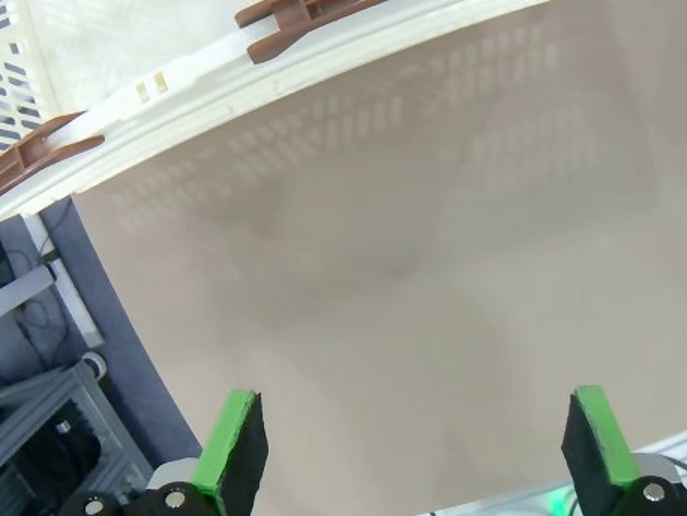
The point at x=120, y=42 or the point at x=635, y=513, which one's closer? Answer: The point at x=635, y=513
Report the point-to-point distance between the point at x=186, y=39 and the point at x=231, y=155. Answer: Roughly 8.8cm
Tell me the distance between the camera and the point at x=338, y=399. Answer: Roughly 41.5cm
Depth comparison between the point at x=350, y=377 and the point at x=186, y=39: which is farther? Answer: The point at x=350, y=377
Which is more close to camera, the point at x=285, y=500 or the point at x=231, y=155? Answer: The point at x=231, y=155
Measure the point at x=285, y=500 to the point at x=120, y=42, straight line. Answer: Roughly 40.3cm
